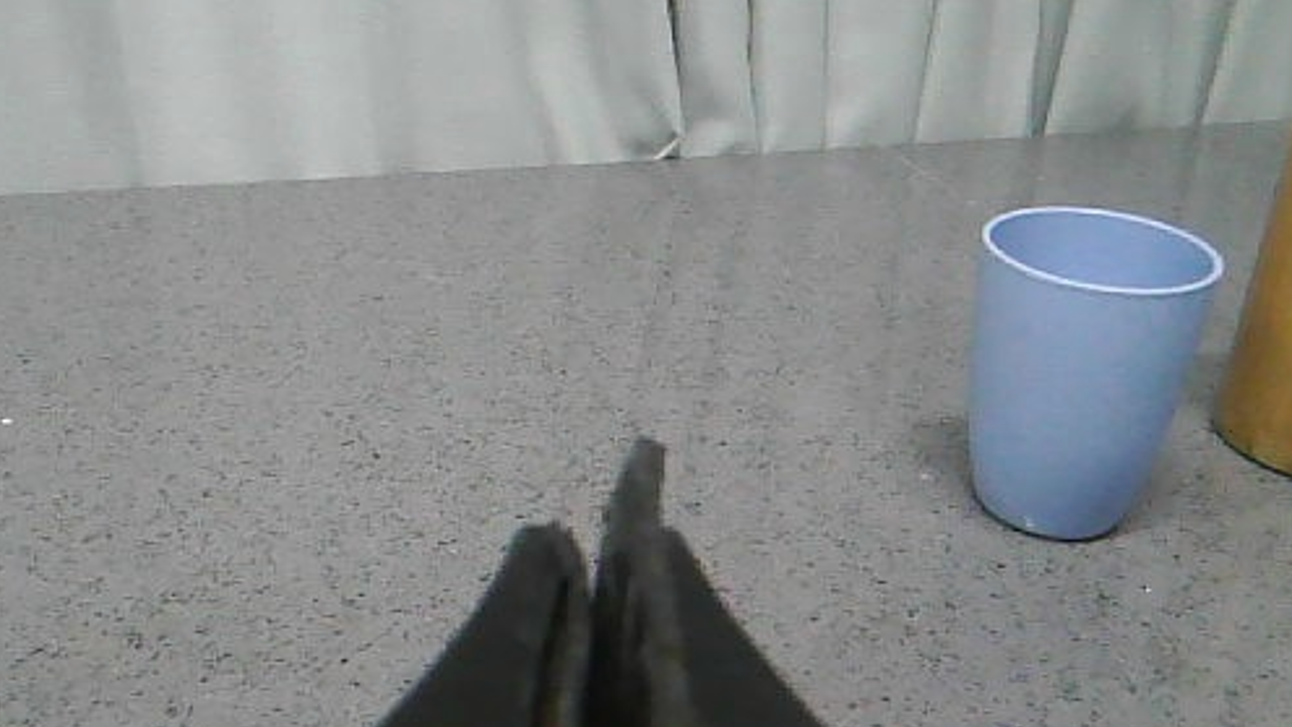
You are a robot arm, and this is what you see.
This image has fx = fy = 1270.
Let me know the depth of the blue cup at (1092, 303). Measure in inches.
16
What length does the blue cup at (1092, 303) have? Measure in inches.
5
